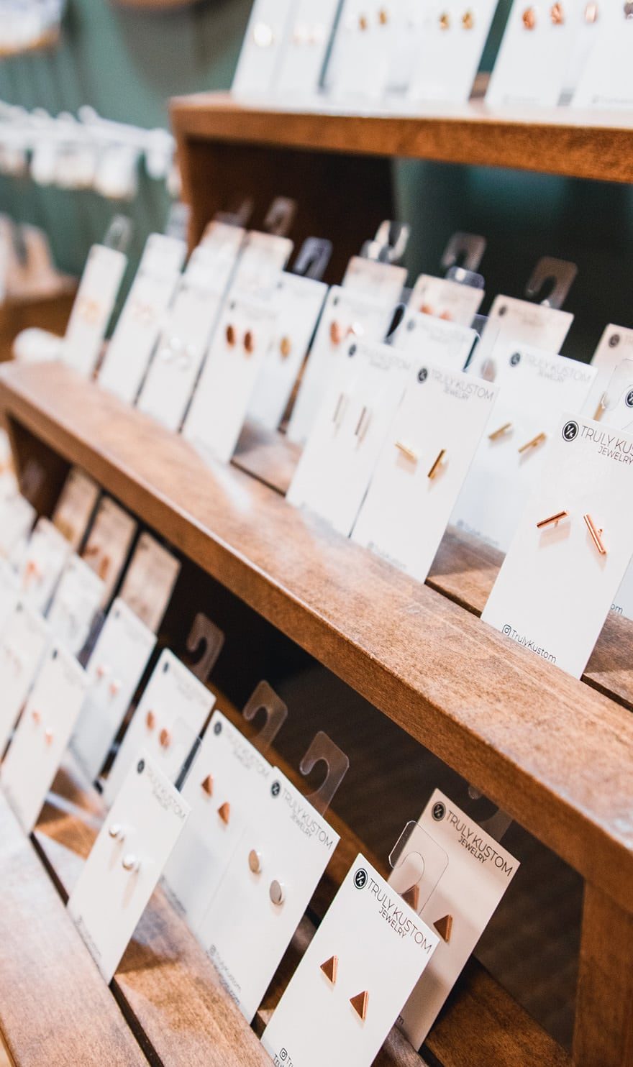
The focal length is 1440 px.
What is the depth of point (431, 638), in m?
0.528
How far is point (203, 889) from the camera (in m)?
0.606
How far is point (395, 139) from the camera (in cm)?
62.5
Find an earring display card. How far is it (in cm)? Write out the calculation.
Position in the image: (449, 901)
Edges: (416, 1048), (461, 811)
Span in pixels = sqrt((461 - 416)**2 + (1048 - 811)**2) = 241 px
Actual span ~ 9.0 cm
Depth = focal length * actual span / span in pixels = 1440 * 9.0 / 241 = 53.8 cm
